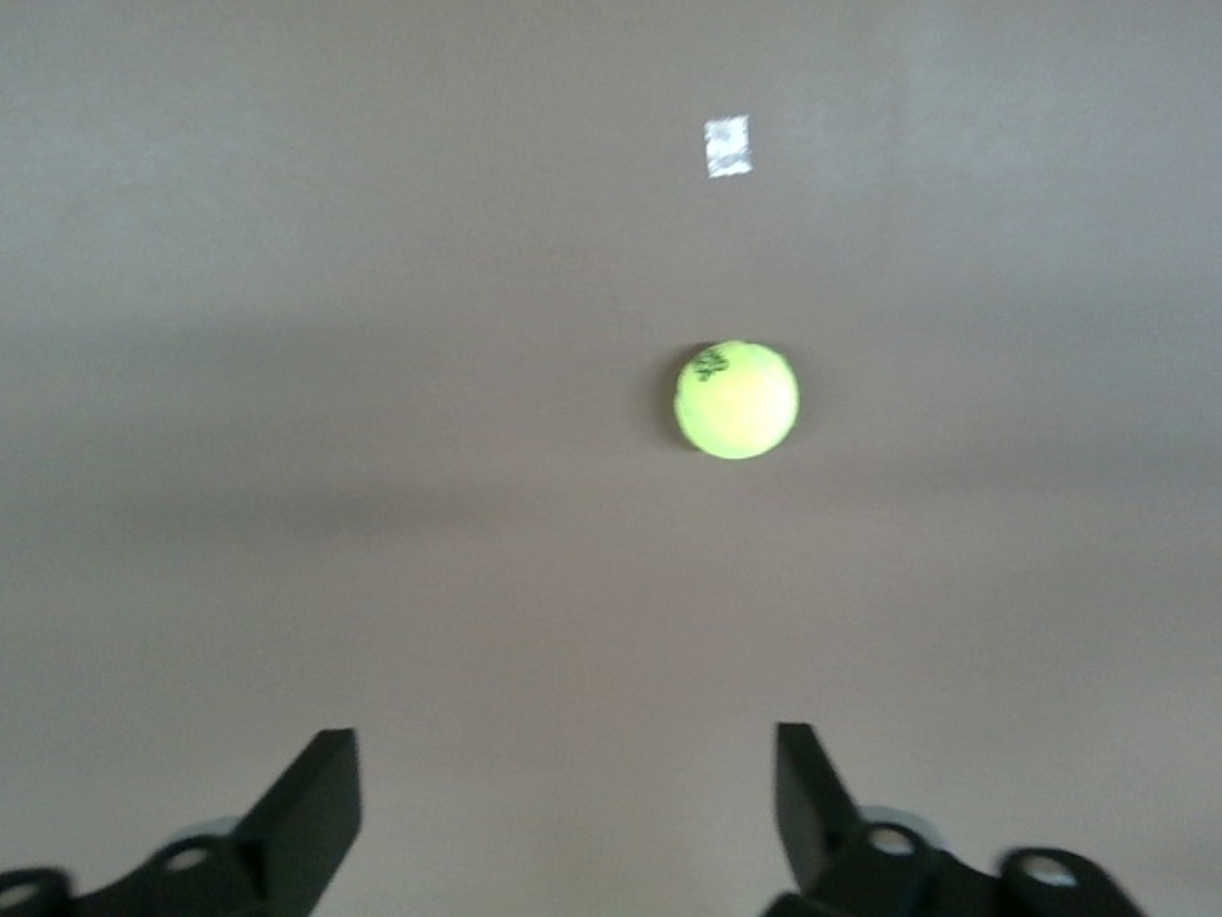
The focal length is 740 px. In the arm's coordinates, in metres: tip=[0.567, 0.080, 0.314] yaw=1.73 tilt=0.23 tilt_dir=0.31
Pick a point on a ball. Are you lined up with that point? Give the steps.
Ball: pixel (736, 392)
Going straight down, the gripper lands at: (581, 416)
Gap right in the image ≈ 0.087 m
Gap up in the image ≈ 0.022 m
Image right, in the arm's axes = (cos(yaw), sin(yaw)) = (cos(1.73), sin(1.73)) = (-0.159, 0.987)
Image up, in the arm's axes = (-sin(yaw), cos(yaw)) = (-0.987, -0.159)
Move = gap right * image right + gap up * image up = 0.087 * (-0.159, 0.987) + 0.022 * (-0.987, -0.159) = (-0.036, 0.082) m
Goal = tip + move = (0.567, 0.080) + (-0.036, 0.082) = (0.531, 0.162) m
Distance to move = sqrt((-0.036)^2 + 0.082^2) = 0.090 m
Lined up (within 0.02 m)? 0.090 >= 0.02, so no
